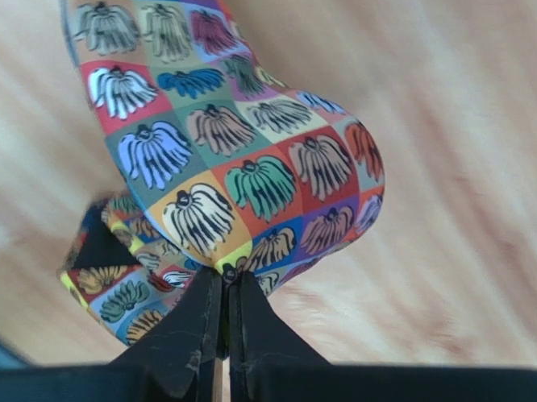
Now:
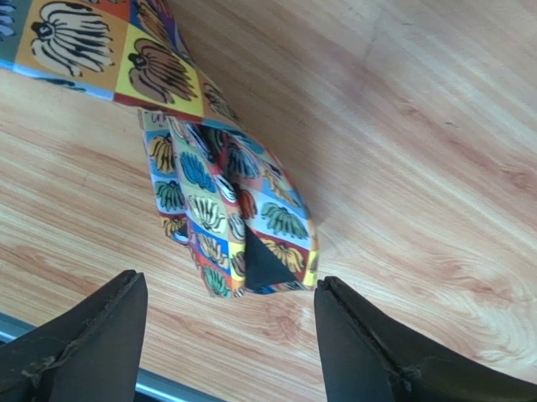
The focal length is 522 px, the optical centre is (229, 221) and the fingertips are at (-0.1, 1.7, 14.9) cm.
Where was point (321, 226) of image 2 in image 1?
[361, 265]
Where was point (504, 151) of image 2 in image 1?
[506, 224]
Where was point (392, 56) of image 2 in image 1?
[467, 134]
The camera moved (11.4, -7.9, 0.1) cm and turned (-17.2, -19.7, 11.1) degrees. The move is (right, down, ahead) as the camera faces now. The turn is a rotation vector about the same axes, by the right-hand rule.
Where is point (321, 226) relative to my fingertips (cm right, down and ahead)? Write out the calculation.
Match in image 1: (361, 265)
Lens distortion: small
Without the rotation = (361, 265) rotated by (17.2, 19.7, -11.1) degrees = (578, 47)
Disparity in x = 578 - 321 = 257 px
Pixels from centre = 578 - 229 = 349 px
Depth = (focal length * move right - pixels from centre * move ahead) / disparity = (522 * 11.4 - 349 * 0.1) / 257 = (5950.8 - 34.9) / 257 = 5915.9 / 257 = 23.0 cm
Right of the camera = (x - centre x) * depth / focal length = (321 - 229) * 23.0 / 522 = 4.1 cm
Down from the camera = (y - centre y) * depth / focal length = (226 - 221) * 23.0 / 522 = 0.2 cm
From the fingertips = (right, down, depth) - fingertips = (4.1, 0.2, 23.0) - (-0.1, 1.7, 14.9) = (4.2, -1.5, 8.1) cm
Is that point where the fingertips would close? no
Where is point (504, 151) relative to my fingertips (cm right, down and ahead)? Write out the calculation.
Match in image 1: (506, 224)
Lens distortion: small
Without the rotation = (506, 224) rotated by (17.2, 19.7, -11.1) degrees = (813, -64)
Disparity in x = 813 - 504 = 309 px
Pixels from centre = 813 - 229 = 584 px
Depth = (focal length * move right - pixels from centre * move ahead) / disparity = (522 * 11.4 - 584 * 0.1) / 309 = (5950.8 - 58.4) / 309 = 5892.4 / 309 = 19.1 cm
Right of the camera = (x - centre x) * depth / focal length = (504 - 229) * 19.1 / 522 = 10.1 cm
Down from the camera = (y - centre y) * depth / focal length = (151 - 221) * 19.1 / 522 = -2.6 cm
From the fingertips = (right, down, depth) - fingertips = (10.1, -2.6, 19.1) - (-0.1, 1.7, 14.9) = (10.2, -4.3, 4.2) cm
Is that point where the fingertips would close? no
